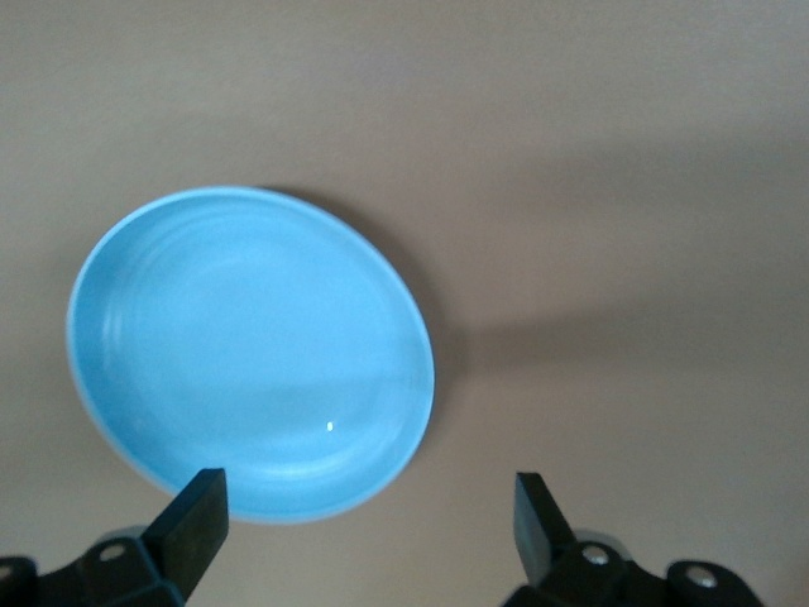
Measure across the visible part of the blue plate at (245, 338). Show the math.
Real size ≈ 19.7 cm
Edges: (75, 282), (427, 421)
Size in the image = sqrt((427 - 75)^2 + (421 - 282)^2) = 378 px
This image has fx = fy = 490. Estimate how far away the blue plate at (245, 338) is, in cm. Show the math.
Depth = focal length * real size / size in the image = 490 * 19.7 / 378 = 25.5 cm
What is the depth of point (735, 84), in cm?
22.1
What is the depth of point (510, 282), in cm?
25.9
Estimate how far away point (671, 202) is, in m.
0.240
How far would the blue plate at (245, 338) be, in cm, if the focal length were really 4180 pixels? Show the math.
Depth = focal length * real size / size in the image = 4180 * 19.7 / 378 = 217.8 cm
